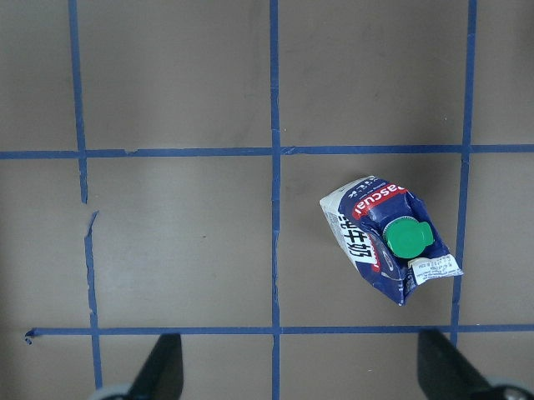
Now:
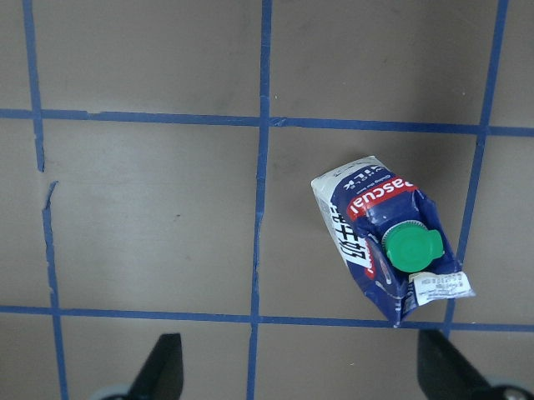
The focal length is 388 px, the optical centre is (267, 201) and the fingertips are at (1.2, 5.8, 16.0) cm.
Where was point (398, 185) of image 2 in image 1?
[392, 189]
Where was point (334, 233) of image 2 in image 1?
[343, 240]
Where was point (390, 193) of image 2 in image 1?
[386, 196]
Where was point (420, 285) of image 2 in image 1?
[418, 269]
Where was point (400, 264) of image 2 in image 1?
[399, 251]
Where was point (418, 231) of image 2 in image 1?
[411, 224]
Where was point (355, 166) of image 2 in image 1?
[356, 181]
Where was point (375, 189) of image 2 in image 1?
[374, 194]
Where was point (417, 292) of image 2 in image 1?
[415, 275]
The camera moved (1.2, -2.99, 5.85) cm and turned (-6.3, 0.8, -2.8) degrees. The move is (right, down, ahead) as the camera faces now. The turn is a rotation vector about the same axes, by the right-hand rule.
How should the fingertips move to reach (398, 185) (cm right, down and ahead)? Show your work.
In image 1: (392, 189)
Lens distortion: small
Without the rotation = (392, 189) rotated by (6.3, -0.8, 2.8) degrees = (389, 152)
Parallax in y = 152 − 185 = -33 px
Pixels from centre = 152 − 201 = -49 px
Depth = (focal length × move down − pixels from centre × move ahead) / parallax = (388 × (-2.99) − (-49) × 5.85) / (-33) = (-1160.12 − (-286.65)) / (-33) = -873.47 / (-33) = 26.5 cm
Right of the camera = (x − centre x) × depth / focal length = (398 − 267) × 26.5 / 388 = 8.9 cm
Down from the camera = (y − centre y) × depth / focal length = (185 − 201) × 26.5 / 388 = -1.1 cm
Offset = (right, down, depth) − fingertips = (8.9, -1.1, 26.5) − (1.2, 5.8, 16.0) = (7.7, -6.9, 10.5) cm
Would closing now pinch that exact spot? no
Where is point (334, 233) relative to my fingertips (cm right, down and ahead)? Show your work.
In image 1: (343, 240)
Lens distortion: small
Without the rotation = (343, 240) rotated by (6.3, -0.8, 2.8) degrees = (336, 201)
Parallax in y = 201 − 233 = -32 px
Pixels from centre = 201 − 201 = 0 px
Depth = (focal length × move down − pixels from centre × move ahead) / parallax = (388 × (-2.99) − 0 × 5.85) / (-32) = (-1160.12 − 0) / (-32) = -1160.12 / (-32) = 36.3 cm
Right of the camera = (x − centre x) × depth / focal length = (334 − 267) × 36.3 / 388 = 6.3 cm
Down from the camera = (y − centre y) × depth / focal length = (233 − 201) × 36.3 / 388 = 3.0 cm
Offset = (right, down, depth) − fingertips = (6.3, 3.0, 36.3) − (1.2, 5.8, 16.0) = (5.1, -2.8, 20.3) cm
Would closing now pinch that exact spot? no
